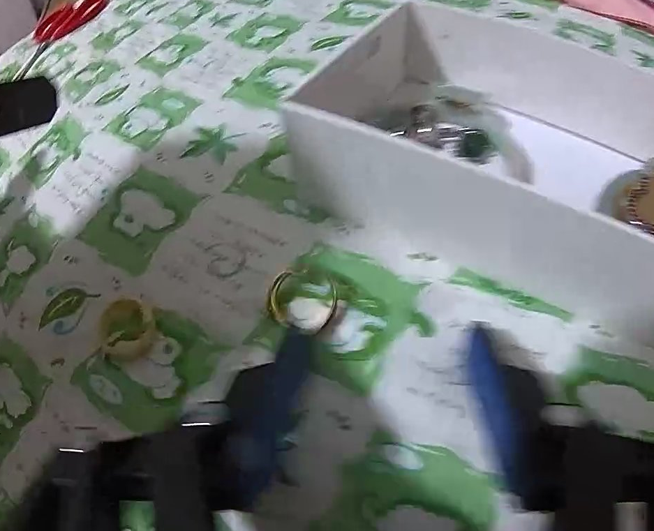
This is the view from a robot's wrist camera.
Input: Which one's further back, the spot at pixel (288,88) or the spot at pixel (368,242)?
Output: The spot at pixel (288,88).
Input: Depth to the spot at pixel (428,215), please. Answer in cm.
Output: Roughly 12.6 cm.
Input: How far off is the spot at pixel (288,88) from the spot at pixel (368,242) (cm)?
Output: Roughly 10.0 cm.
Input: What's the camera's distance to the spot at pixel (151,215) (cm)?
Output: Roughly 16.4 cm.
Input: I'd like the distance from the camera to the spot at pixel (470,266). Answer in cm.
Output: Roughly 13.5 cm.
